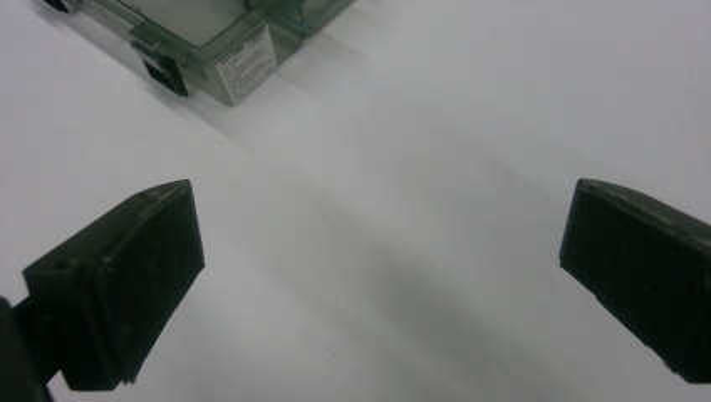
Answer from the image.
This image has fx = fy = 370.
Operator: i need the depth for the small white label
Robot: 7.0 inches
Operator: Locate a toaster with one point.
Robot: I don't see a toaster.
